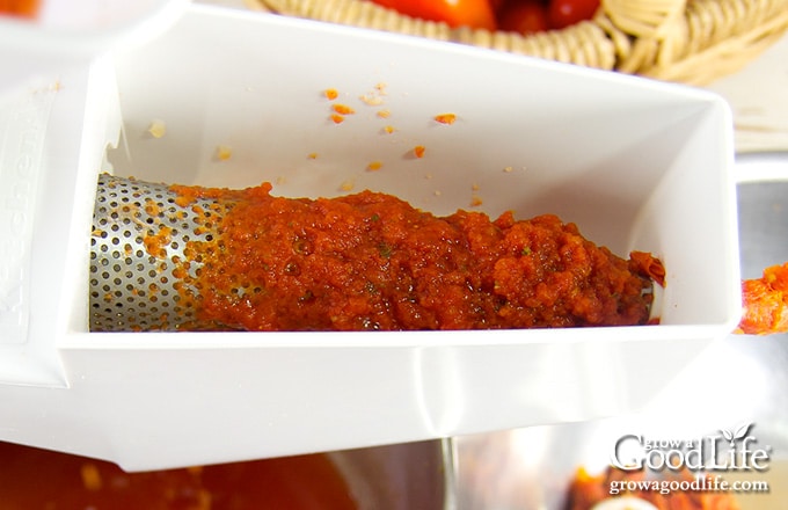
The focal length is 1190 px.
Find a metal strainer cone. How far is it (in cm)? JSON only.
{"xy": [145, 256], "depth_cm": 37.9}
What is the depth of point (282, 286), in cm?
37.9
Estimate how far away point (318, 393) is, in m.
0.370
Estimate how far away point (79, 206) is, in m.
0.350
